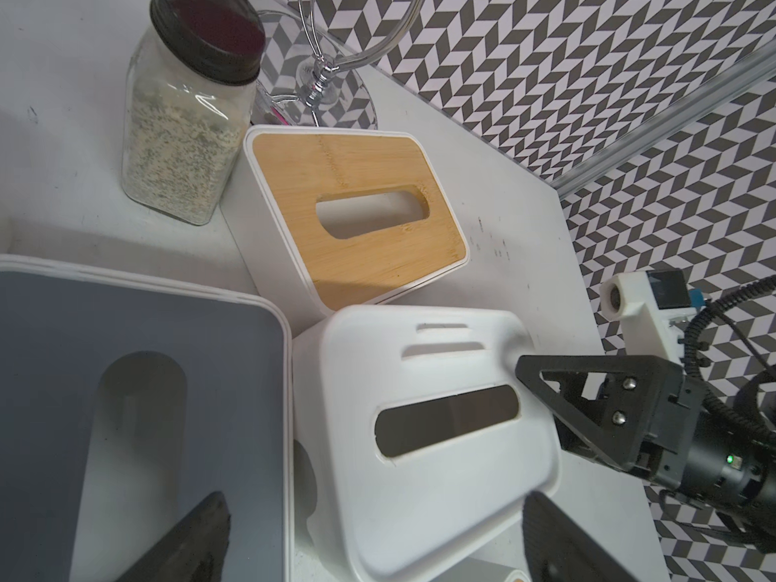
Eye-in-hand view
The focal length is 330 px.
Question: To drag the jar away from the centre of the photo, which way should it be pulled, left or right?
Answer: Left

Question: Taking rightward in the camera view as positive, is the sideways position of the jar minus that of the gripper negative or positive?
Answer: Negative

